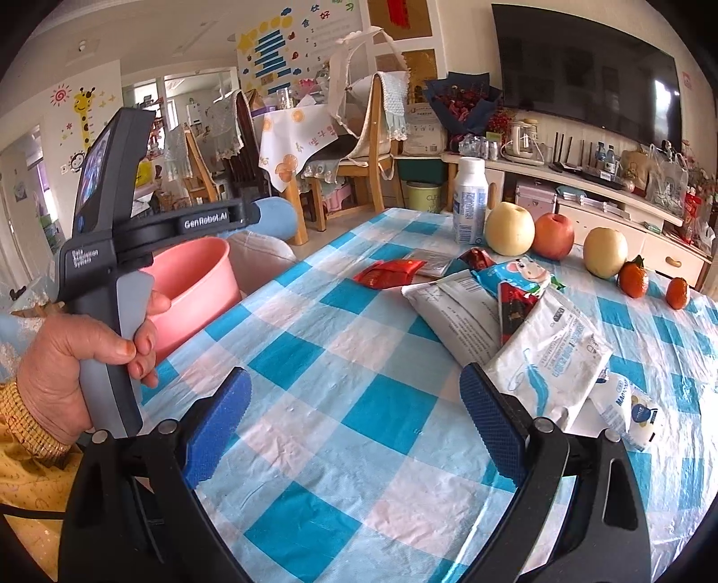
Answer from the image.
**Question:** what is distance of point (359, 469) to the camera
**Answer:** 15.8 centimeters

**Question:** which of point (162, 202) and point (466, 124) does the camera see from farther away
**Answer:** Point (162, 202)

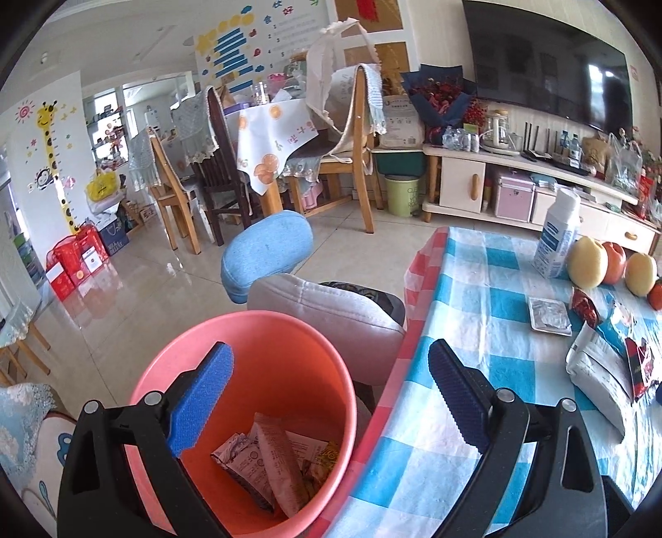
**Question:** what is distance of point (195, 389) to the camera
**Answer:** 7.4 centimeters

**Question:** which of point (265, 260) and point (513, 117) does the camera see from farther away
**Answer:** Point (513, 117)

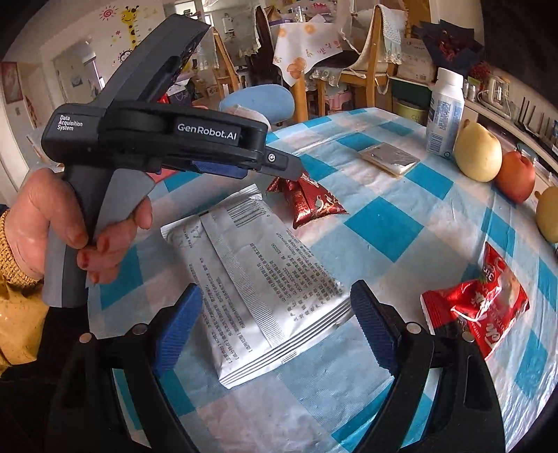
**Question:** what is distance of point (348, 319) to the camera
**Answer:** 11.8 centimeters

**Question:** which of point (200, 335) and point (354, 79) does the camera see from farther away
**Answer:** Point (354, 79)

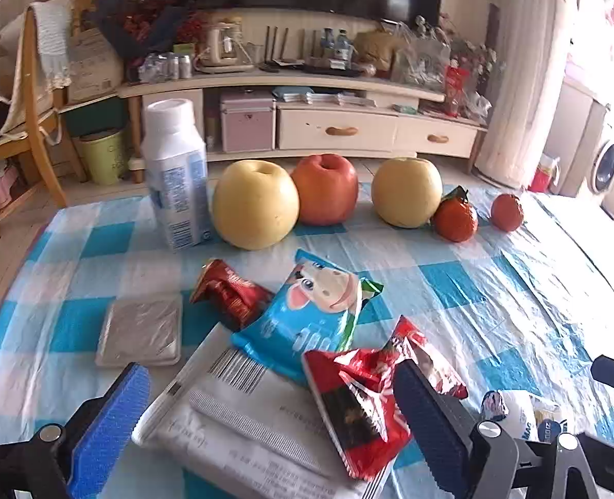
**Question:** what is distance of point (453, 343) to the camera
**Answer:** 23.3 centimeters

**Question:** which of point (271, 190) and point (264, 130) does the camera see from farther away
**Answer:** Point (264, 130)

